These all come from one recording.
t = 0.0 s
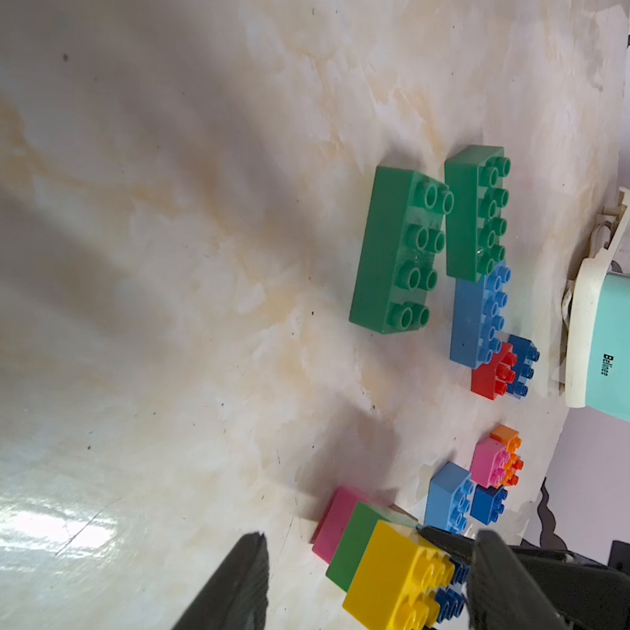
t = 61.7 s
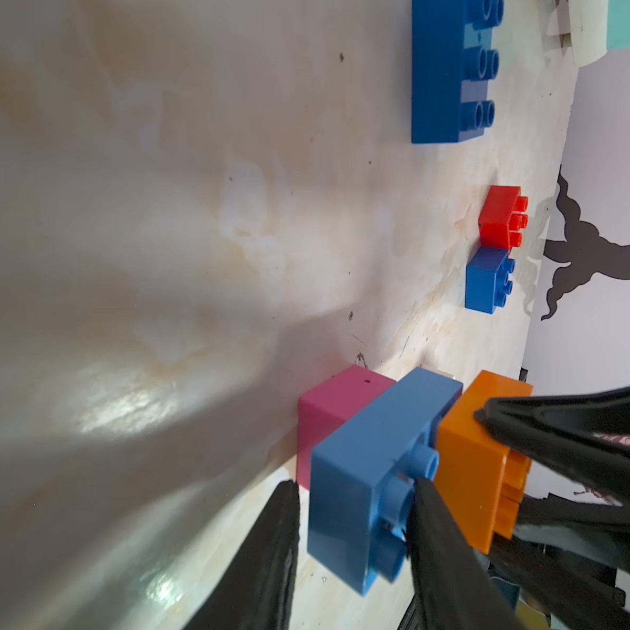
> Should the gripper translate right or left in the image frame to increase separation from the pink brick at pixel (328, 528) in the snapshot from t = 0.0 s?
Right
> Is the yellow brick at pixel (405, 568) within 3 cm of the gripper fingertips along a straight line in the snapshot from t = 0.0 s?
No
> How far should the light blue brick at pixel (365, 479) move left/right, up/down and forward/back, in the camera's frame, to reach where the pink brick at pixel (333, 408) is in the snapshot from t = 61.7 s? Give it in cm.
0.8 cm left, 0.7 cm up and 2.7 cm forward
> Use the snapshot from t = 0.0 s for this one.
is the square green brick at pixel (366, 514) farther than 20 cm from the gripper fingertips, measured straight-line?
No
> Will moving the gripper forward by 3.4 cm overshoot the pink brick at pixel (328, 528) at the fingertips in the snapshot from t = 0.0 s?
No
